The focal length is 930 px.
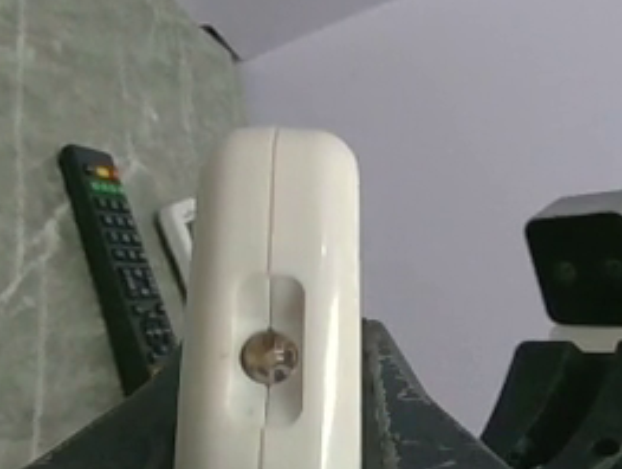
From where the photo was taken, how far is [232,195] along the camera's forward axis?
9.1cm

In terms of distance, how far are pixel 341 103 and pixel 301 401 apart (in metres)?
0.859

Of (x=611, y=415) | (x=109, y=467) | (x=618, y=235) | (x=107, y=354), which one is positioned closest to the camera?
(x=109, y=467)

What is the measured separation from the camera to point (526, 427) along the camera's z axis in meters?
0.267

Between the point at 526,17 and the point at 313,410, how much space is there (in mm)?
854

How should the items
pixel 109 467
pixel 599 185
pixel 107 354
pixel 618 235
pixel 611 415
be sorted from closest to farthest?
pixel 109 467 < pixel 611 415 < pixel 618 235 < pixel 107 354 < pixel 599 185

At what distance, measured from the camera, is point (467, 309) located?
0.844 meters

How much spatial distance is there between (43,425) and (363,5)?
60.6 centimetres

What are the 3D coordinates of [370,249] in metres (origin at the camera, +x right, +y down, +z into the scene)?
(0.057, 0.015, 0.887)

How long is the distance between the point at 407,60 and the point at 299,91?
0.380 ft

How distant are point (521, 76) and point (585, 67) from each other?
59 mm

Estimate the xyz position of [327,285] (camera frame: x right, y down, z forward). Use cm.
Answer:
(0.2, 0.5, 8.8)

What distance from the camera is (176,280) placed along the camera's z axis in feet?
2.111

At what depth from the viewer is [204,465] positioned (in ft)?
0.262

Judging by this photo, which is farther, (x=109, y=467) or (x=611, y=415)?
(x=611, y=415)

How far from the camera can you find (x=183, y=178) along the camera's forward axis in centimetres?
71.7

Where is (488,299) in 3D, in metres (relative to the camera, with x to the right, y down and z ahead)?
(0.162, 0.059, 0.840)

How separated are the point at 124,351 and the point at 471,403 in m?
0.395

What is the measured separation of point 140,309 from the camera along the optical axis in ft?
1.776

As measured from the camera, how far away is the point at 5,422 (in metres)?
0.430

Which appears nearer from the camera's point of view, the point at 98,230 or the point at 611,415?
the point at 611,415

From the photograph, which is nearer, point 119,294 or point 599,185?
point 119,294

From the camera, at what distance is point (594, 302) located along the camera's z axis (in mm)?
310
